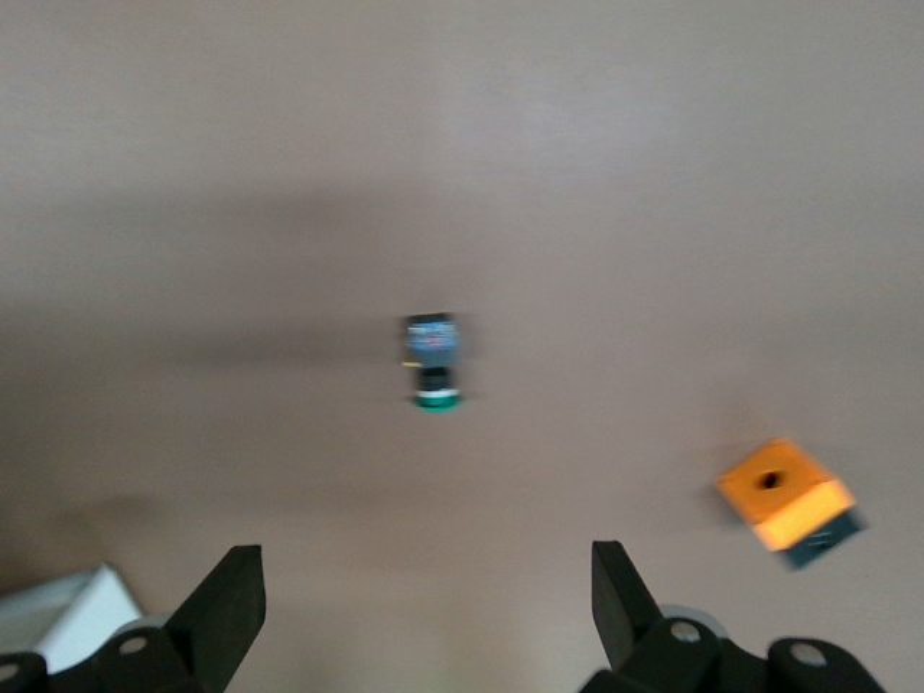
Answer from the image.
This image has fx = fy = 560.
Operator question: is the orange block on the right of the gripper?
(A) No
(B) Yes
(B) Yes
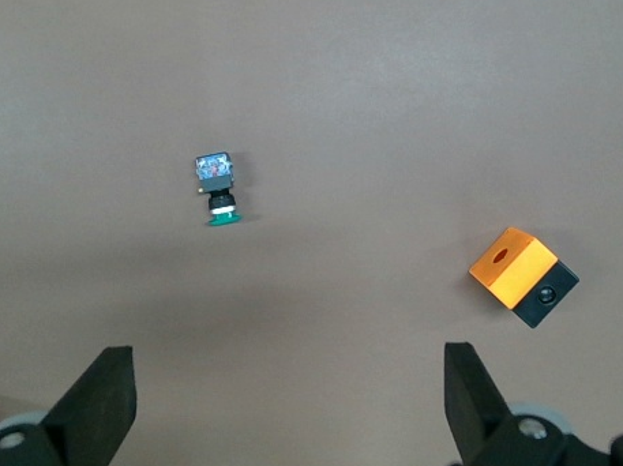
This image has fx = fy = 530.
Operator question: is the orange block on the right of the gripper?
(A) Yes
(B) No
(A) Yes
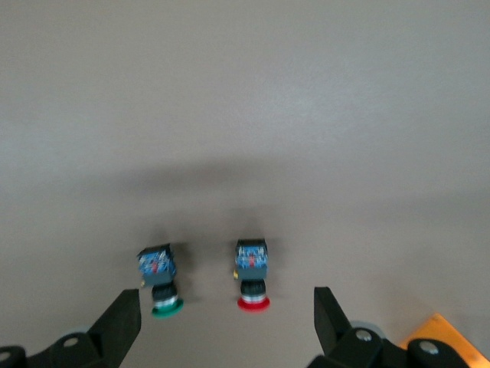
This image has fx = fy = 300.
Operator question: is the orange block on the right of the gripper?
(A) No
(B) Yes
(B) Yes
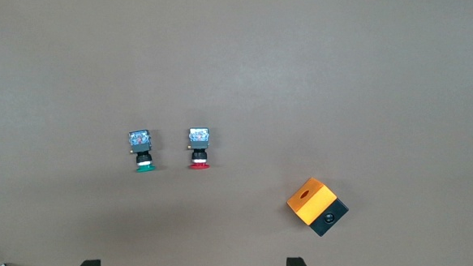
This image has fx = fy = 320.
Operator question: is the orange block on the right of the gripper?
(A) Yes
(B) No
(A) Yes
